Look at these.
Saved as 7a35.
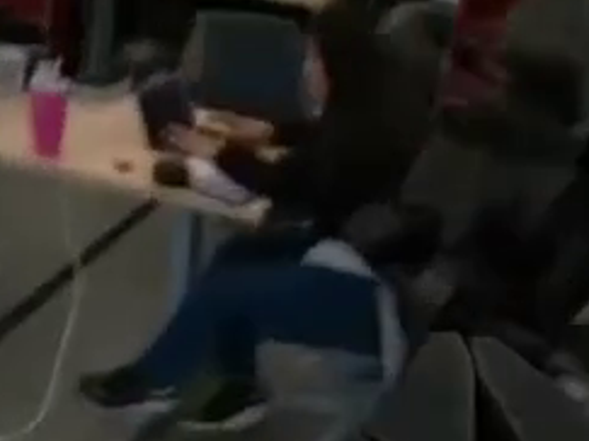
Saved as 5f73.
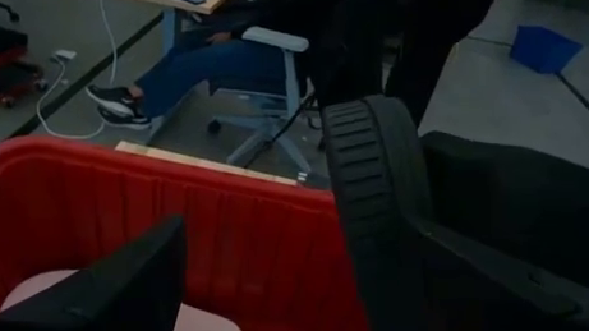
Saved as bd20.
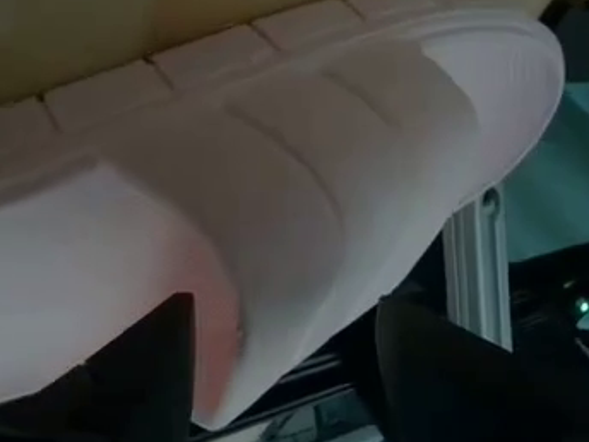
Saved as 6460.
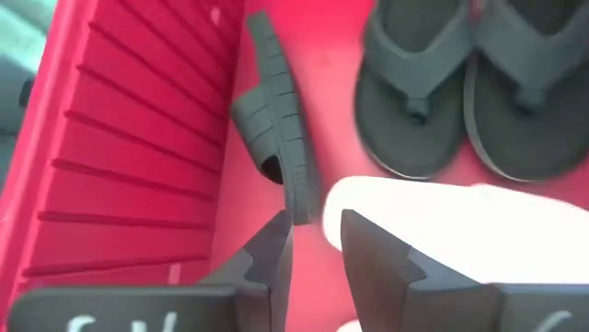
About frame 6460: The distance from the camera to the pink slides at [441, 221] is 0.3 metres.
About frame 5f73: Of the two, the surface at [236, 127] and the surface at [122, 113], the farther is the surface at [236, 127].
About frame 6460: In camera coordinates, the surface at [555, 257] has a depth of 0.2 metres.
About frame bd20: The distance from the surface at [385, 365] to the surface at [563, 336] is 0.4 metres.
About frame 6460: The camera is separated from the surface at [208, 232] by 0.3 metres.
